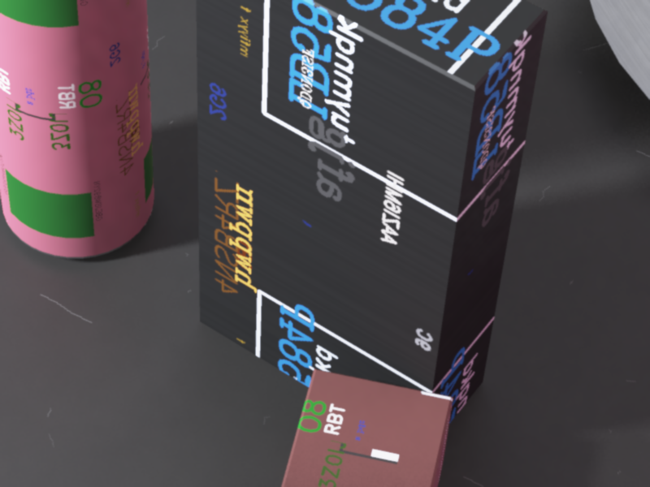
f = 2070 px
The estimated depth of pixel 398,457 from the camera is 62.8 cm.
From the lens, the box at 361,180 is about 59.3 cm away.
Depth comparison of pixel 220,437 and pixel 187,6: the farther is pixel 187,6.
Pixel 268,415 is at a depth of 68.2 cm.
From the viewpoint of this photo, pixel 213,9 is 58.2 cm away.
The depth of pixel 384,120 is 56.8 cm.
